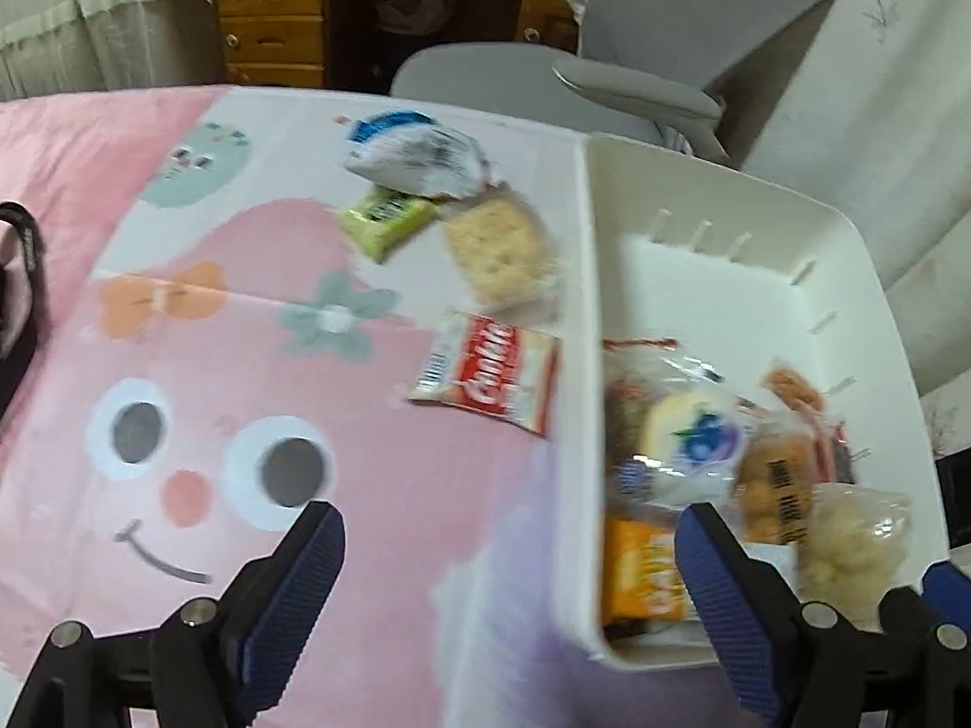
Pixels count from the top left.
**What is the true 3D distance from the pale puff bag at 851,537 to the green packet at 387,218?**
about 357 mm

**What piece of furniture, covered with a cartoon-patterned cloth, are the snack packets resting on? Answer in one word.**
Table

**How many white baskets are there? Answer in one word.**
One

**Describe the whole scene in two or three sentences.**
Several wrapped snacks lie on a pink and white cartoon-patterned cloth, next to a white plastic basket holding more packaged snacks. A grey chair and wooden drawers are visible behind the table. The dark jaws of a gripper reach in from the bottom of the view.

